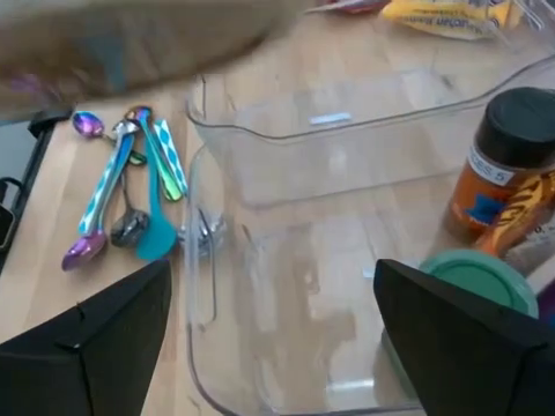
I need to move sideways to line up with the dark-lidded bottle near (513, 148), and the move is 0.14 m right.
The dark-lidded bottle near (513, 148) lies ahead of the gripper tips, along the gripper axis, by 0.10 m.
